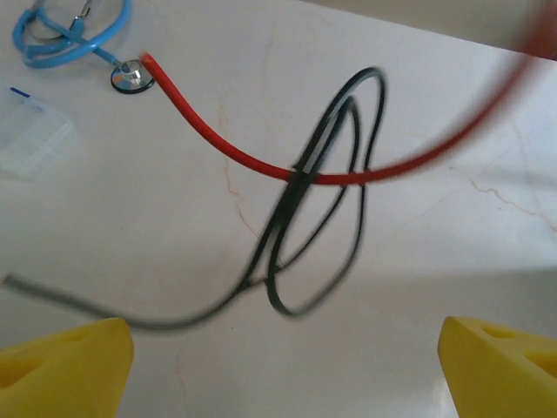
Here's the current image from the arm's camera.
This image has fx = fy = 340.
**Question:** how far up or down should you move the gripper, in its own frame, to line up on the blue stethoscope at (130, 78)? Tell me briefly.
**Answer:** Move 4.2cm up.

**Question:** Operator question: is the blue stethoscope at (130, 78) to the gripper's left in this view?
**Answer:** yes

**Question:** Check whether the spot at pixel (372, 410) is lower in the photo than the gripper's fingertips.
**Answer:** Yes.

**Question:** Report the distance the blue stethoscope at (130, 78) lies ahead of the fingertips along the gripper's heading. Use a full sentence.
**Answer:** Ignoring sideways offset, the blue stethoscope at (130, 78) is ahead of the fingertips along the tool axis by 29.1cm.

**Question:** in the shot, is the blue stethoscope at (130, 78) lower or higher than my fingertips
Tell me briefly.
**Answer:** The blue stethoscope at (130, 78) is higher in the shot.

